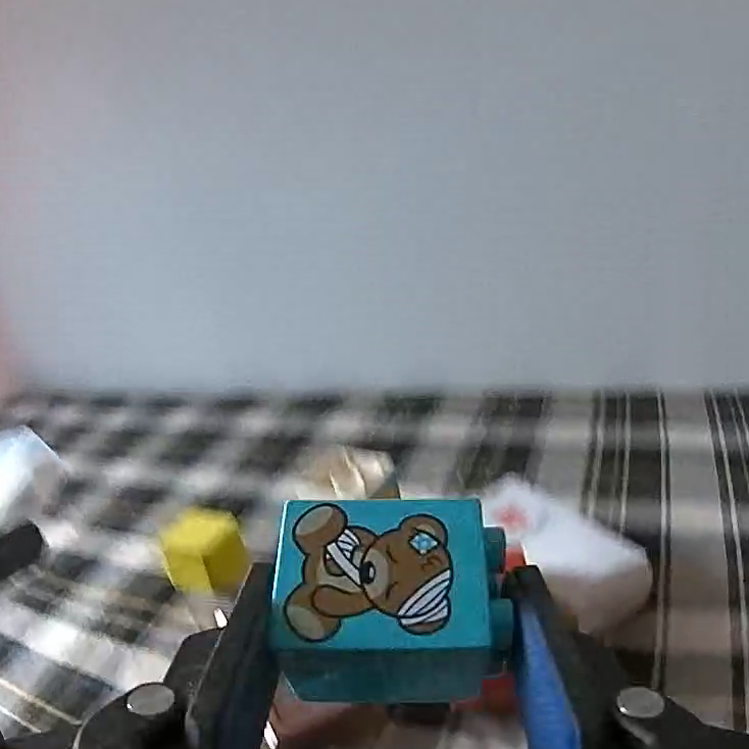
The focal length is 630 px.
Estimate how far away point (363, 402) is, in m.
0.411
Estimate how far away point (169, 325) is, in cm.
47.1
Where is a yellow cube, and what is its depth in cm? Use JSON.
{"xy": [205, 552], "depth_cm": 25.5}
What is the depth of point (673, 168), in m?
0.302
